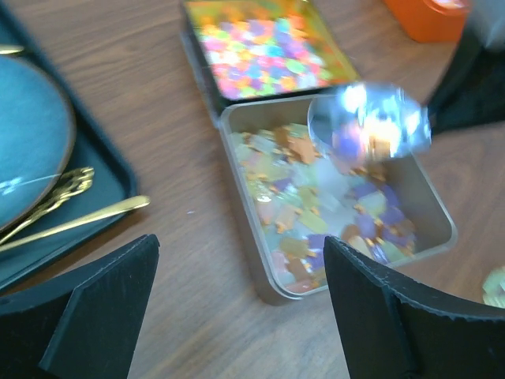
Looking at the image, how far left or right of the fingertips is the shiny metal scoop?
Right 3.5 inches
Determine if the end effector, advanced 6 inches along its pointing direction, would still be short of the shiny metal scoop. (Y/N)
N
